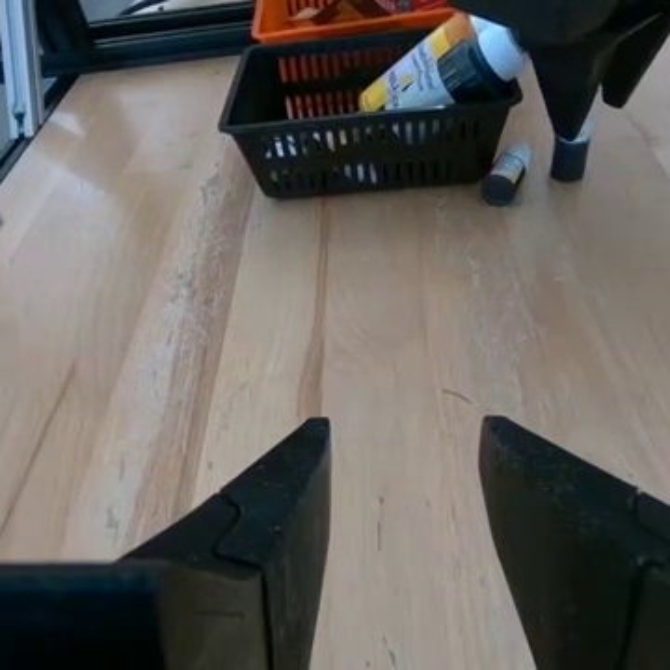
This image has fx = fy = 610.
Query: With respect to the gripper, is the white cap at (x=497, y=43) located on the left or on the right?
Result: The white cap at (x=497, y=43)? right.
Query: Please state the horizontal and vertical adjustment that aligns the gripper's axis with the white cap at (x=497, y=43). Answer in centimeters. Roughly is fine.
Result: You'd move 6 cm to the right and 9 cm up.
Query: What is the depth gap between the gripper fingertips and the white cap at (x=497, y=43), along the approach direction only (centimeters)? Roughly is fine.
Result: The white cap at (x=497, y=43): 22 cm.
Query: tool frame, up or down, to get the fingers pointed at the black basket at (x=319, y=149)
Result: Move up.
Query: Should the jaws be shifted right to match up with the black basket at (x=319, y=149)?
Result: No
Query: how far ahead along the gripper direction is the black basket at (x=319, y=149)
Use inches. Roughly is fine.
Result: 10 in from the fingertips.
